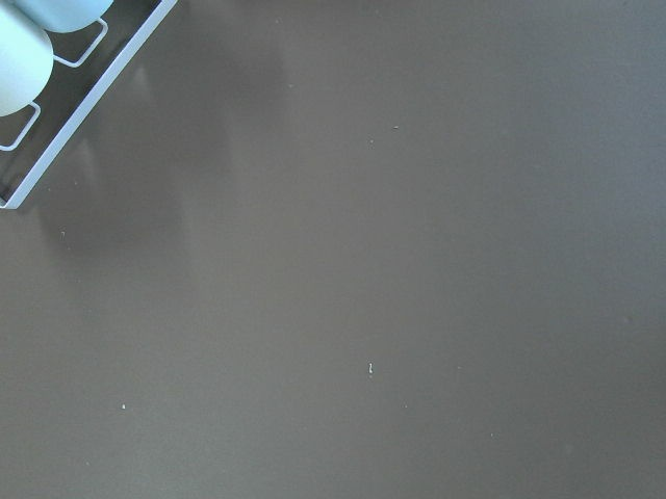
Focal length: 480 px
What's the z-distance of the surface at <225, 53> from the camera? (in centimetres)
Around 39.4 cm.
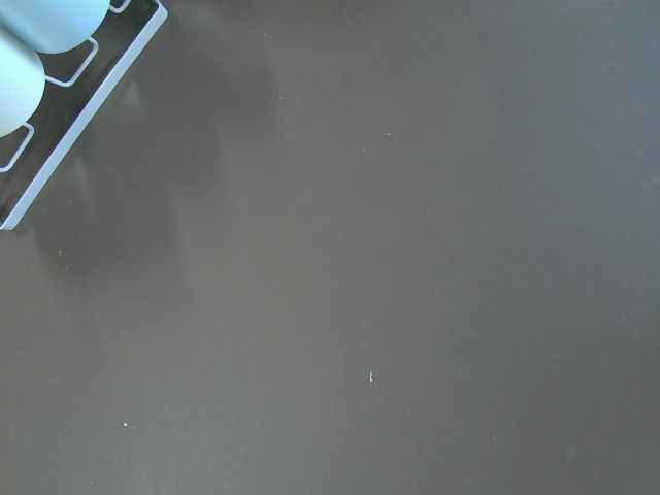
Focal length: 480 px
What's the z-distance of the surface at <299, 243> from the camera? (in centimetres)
Around 39.2 cm.
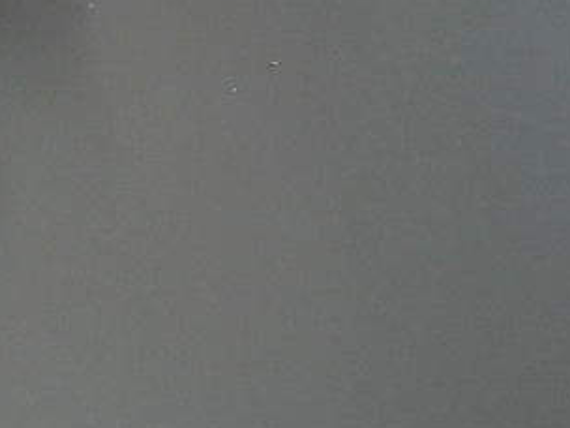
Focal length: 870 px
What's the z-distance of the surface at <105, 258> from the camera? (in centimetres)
Around 40.9 cm.
